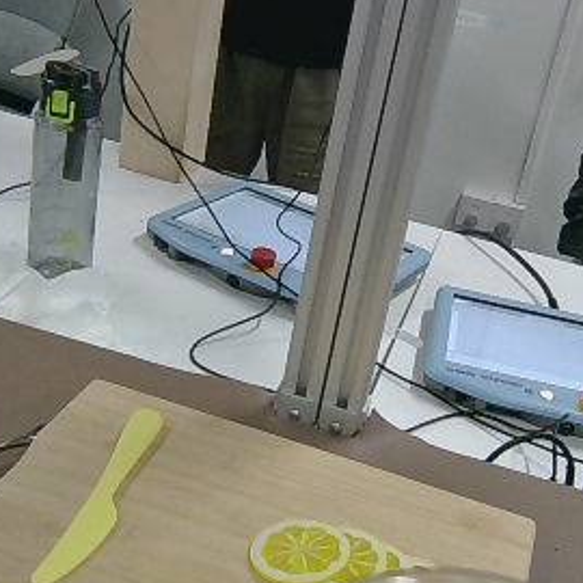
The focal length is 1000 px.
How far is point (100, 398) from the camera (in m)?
0.70
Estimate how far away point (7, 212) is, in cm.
121.9
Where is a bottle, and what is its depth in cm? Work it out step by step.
Location: (68, 132)
Edge pixels: (33, 168), (98, 171)
Span in the image = sqrt((98 - 33)**2 + (171 - 168)**2) = 65 px
True span ~ 6.5 cm
Distance from the camera = focal length * true span / span in the image = 1000 * 6.5 / 65 = 100.0 cm
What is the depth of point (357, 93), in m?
0.63
